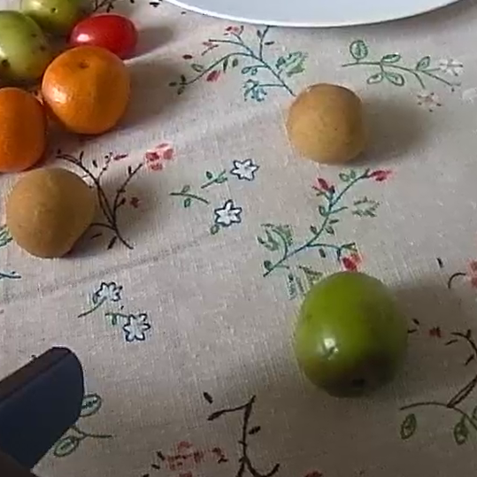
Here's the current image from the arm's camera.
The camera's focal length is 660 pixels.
Is the green fruit at 351,330 narrow enough to fit between fingers with a 15 mm opening? Write 1 for yes and 0 for no.
0

what sideways direction should the green fruit at 351,330 move in to be centred in the image horizontally?
left

